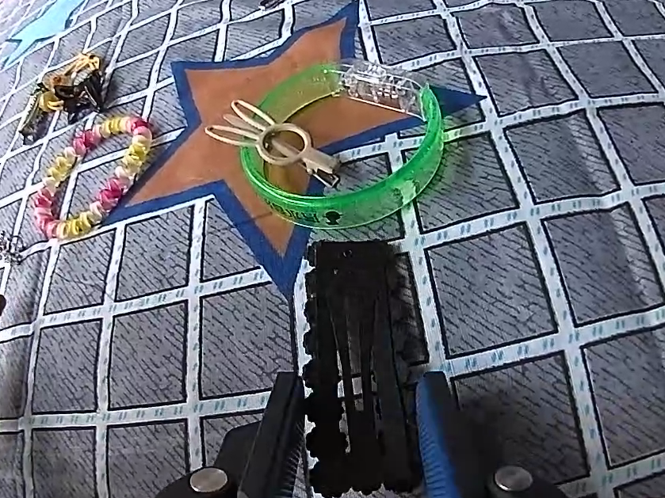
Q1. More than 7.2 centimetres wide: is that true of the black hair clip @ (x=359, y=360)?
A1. No

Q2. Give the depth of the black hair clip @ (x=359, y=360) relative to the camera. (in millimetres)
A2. 130

